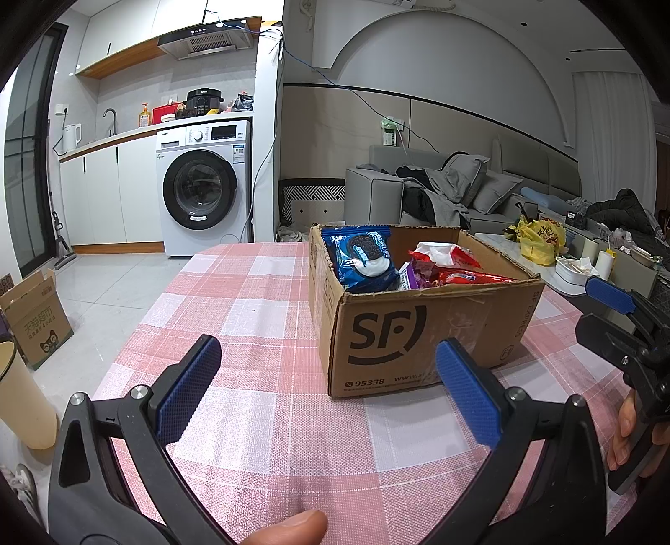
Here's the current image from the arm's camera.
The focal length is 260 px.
Q1. I want the one farther from the camera, pixel (x=372, y=353) or pixel (x=147, y=135). Answer in a sentence.
A1. In this photo, of pixel (x=372, y=353) and pixel (x=147, y=135), the more distant one is pixel (x=147, y=135).

Q2. Which sits closer to the camera, pixel (x=487, y=151) or pixel (x=502, y=335), in this frame? Answer in a sentence.
A2. Between pixel (x=487, y=151) and pixel (x=502, y=335), the one that comes first in depth is pixel (x=502, y=335).

Q3. what depth is pixel (x=469, y=185) at
Answer in a sentence.
A3. Looking through the camera, pixel (x=469, y=185) is about 2.08 metres away.

Q4. In three-dimensional space, how far apart are pixel (x=469, y=185) and pixel (x=450, y=83)? Answer in a sentence.
A4. Pixel (x=469, y=185) and pixel (x=450, y=83) are 1.19 metres apart.

Q5. From the camera's point of view, which is nearer: pixel (x=221, y=255) or pixel (x=450, y=83)? Answer in a sentence.
A5. Depth-wise, of pixel (x=221, y=255) and pixel (x=450, y=83), the nearer is pixel (x=221, y=255).

Q6. Estimate the true distance between pixel (x=487, y=151) and pixel (x=221, y=255). Answer in a sentence.
A6. Measured point to point, pixel (x=487, y=151) and pixel (x=221, y=255) are 3.07 metres apart.

